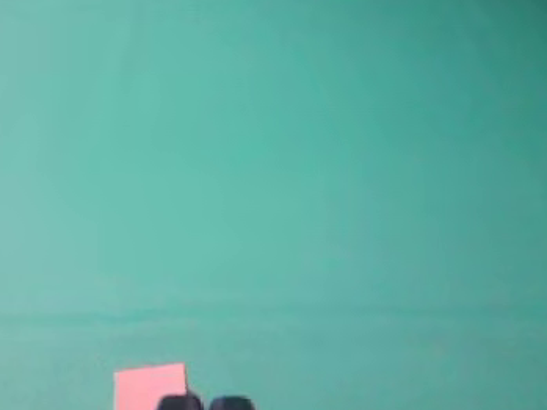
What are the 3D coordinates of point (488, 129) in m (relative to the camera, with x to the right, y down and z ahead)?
(0.126, -0.045, 0.471)

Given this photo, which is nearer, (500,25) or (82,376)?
(82,376)

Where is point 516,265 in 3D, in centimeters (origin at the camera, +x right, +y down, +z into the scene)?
(12.1, 3.1, 40.0)

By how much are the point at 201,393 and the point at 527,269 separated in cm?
17.4

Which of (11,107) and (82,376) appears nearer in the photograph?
(82,376)

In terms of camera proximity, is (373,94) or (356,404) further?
(373,94)

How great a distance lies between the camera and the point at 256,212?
0.432 metres

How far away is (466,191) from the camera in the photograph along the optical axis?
43.7 cm

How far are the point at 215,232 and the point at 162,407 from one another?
1.042ft

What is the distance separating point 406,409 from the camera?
13.62 inches

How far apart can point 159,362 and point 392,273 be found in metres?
0.127

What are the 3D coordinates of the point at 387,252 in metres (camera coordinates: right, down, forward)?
(0.059, 0.025, 0.408)

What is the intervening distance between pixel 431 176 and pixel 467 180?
0.76 inches

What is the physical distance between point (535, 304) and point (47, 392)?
0.236 meters

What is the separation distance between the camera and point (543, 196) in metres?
0.432

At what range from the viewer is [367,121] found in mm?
481

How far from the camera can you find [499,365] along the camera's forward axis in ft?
1.183

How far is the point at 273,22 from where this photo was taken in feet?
1.835

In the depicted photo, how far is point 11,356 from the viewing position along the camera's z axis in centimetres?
36.9

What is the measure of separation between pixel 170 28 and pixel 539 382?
1.154 feet

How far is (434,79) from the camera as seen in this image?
507 millimetres
